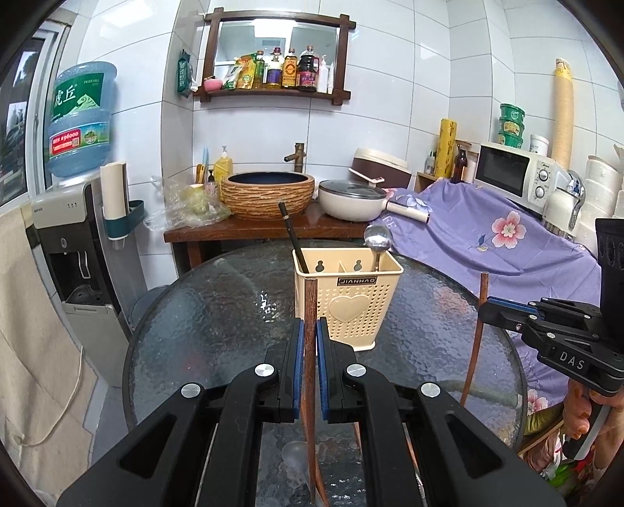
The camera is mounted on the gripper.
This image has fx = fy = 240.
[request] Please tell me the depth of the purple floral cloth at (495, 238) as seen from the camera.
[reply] 29.4 inches
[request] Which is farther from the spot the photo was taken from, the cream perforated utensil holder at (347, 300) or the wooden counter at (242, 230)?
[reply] The wooden counter
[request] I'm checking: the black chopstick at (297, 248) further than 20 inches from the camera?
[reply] No
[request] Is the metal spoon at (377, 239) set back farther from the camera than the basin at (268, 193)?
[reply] No
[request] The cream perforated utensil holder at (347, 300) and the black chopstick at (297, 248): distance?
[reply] 3.8 inches
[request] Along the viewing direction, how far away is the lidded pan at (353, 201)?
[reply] 33.3 inches
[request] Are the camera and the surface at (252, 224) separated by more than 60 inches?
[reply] No
